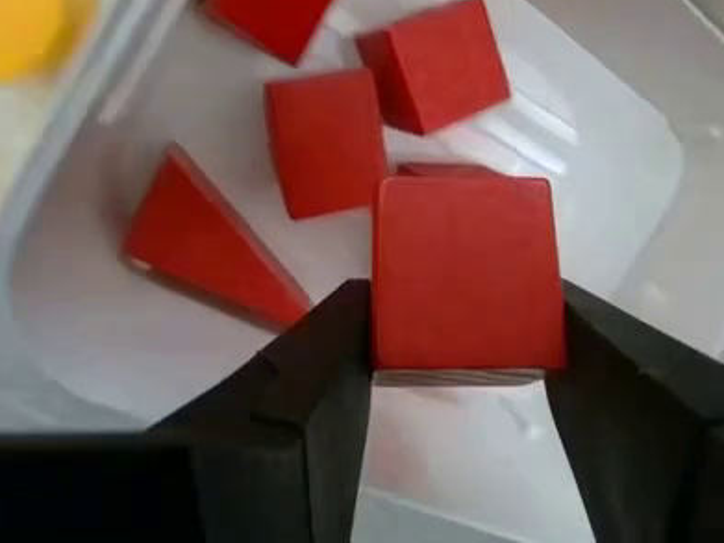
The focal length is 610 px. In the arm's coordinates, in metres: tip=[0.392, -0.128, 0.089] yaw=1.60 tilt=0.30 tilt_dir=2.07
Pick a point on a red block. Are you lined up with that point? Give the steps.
Red block: pixel (467, 277)
Spot straight below the gripper: (458, 312)
Offset right in the picture ≈ -0.004 m
Offset up in the picture ≈ 0.012 m
Picture right, in the arm's axes = (cos(yaw), sin(yaw)) = (cos(1.60), sin(1.60)) = (-0.029, 1.000)
Picture up, in the arm's axes = (-sin(yaw), cos(yaw)) = (-1.000, -0.029)
Move = offset right · picture right + offset up · picture up = -0.004 · (-0.029, 1.000) + 0.012 · (-1.000, -0.029) = (-0.012, -0.004) m
New position = tip + move = (0.392, -0.128) + (-0.012, -0.004) = (0.380, -0.132) m
Length of the move = √((-0.012)² + (-0.004)²) = 0.013 m
Lined up (within 0.02 m)? 0.013 < 0.02, so yes
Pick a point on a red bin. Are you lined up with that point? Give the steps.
Red bin: pixel (619, 171)
Spot straight below the gripper: (458, 312)
Offset right in the picture ≈ 0.099 m
Offset up in the picture ≈ 0.007 m
Picture right, in the arm's axes = (cos(yaw), sin(yaw)) = (cos(1.60), sin(1.60)) = (-0.029, 1.000)
Picture up, in the arm's axes = (-sin(yaw), cos(yaw)) = (-1.000, -0.029)
Move = offset right · picture right + offset up · picture up = 0.099 · (-0.029, 1.000) + 0.007 · (-1.000, -0.029) = (-0.010, 0.099) m
New position = tip + move = (0.392, -0.128) + (-0.010, 0.099) = (0.382, -0.029) m
Length of the move = √((-0.010)² + 0.099²) = 0.100 m
Lined up (within 0.02 m)? 0.100 ≥ 0.02, so no
